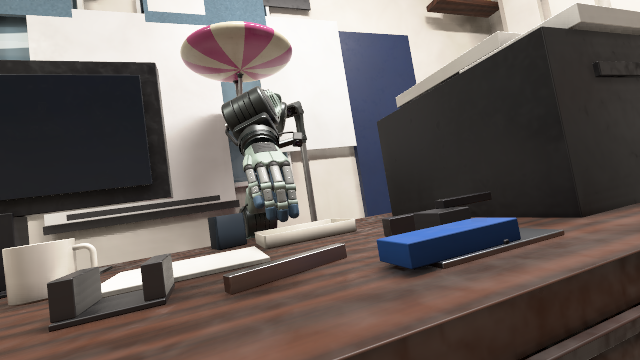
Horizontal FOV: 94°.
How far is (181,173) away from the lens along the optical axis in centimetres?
192.5

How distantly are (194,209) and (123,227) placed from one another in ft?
1.382

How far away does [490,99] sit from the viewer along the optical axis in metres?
0.669

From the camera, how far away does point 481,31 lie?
3119 millimetres

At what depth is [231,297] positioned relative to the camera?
1.198 ft

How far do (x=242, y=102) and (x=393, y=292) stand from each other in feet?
1.268

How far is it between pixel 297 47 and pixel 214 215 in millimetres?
1412

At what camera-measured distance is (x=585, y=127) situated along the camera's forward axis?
1.849 feet

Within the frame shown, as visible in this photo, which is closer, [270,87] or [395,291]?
[395,291]

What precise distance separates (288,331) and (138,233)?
77.98 inches

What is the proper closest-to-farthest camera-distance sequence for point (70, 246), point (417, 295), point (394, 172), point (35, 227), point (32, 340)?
point (417, 295), point (32, 340), point (70, 246), point (394, 172), point (35, 227)

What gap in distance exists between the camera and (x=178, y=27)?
2024 mm

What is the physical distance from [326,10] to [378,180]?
4.921 feet

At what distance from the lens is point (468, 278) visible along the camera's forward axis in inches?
11.91

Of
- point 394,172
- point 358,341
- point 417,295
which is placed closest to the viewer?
point 358,341

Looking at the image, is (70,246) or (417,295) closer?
(417,295)

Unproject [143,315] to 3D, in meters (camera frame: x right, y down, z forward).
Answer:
(-0.205, 0.158, 0.346)

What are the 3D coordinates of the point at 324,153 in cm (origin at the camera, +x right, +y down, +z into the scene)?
(3.6, -21.0, 235.6)

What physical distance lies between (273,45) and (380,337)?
61.57 inches

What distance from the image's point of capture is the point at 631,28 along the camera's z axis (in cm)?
62.9

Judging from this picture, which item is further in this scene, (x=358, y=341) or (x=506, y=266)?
(x=506, y=266)

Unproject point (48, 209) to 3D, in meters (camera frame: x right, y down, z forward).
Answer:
(-0.649, 0.071, 0.711)

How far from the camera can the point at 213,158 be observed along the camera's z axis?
2.003 metres
